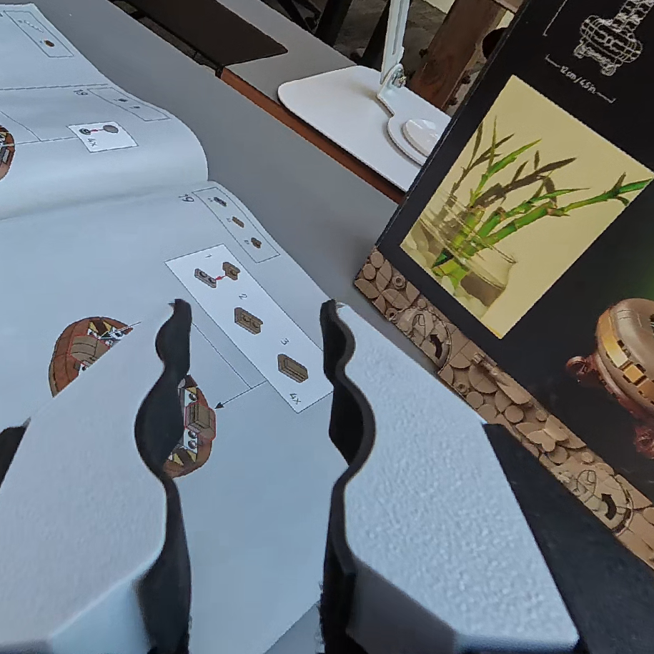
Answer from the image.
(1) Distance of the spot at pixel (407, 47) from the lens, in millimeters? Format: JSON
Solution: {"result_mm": 2896}
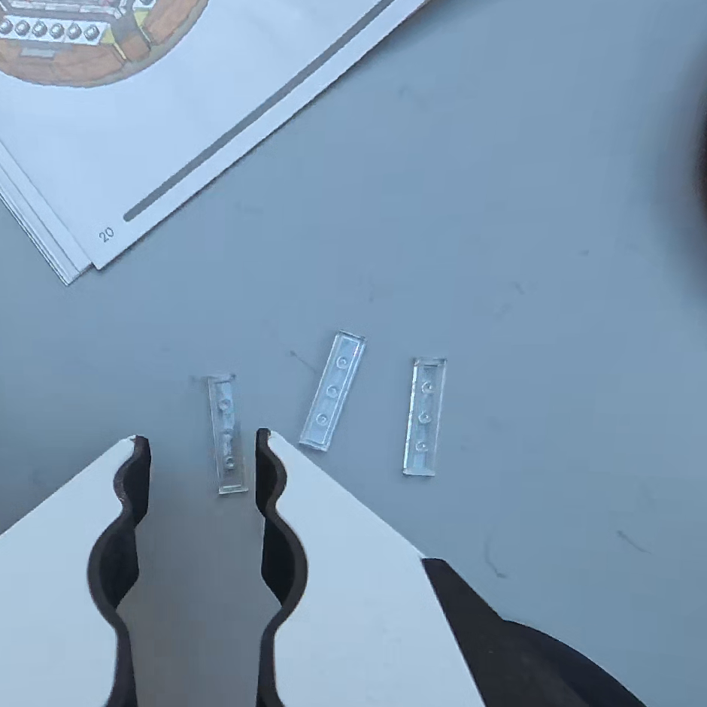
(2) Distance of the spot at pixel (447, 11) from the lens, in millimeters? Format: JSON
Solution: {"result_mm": 189}
